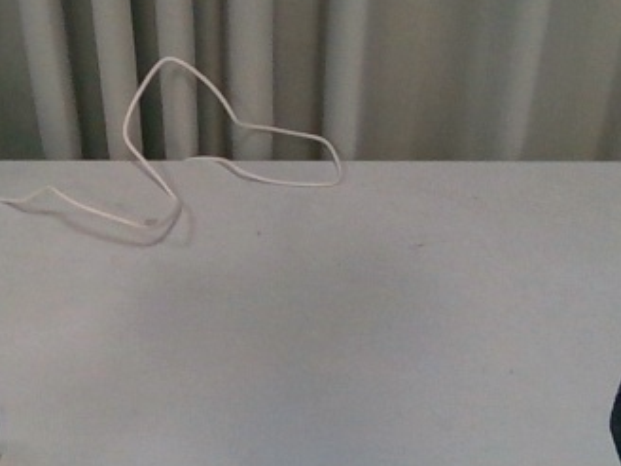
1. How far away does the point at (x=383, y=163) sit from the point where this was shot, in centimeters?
60.4
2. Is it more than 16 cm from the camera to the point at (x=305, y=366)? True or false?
True
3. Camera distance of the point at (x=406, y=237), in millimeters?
511
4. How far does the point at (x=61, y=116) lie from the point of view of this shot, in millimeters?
601
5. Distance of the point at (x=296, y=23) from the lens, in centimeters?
58.9
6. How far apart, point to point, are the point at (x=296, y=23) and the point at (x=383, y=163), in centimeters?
12.9
